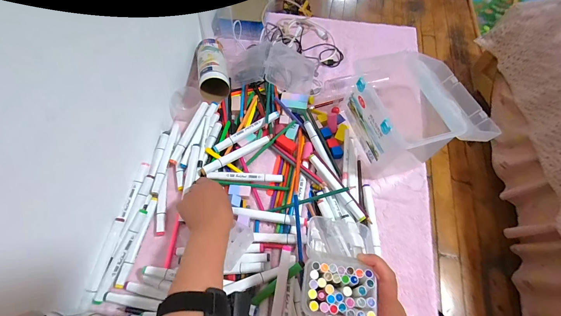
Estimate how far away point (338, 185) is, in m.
0.495
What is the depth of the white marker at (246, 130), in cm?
55.1
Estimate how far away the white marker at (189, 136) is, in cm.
54.8
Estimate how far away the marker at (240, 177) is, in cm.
51.0
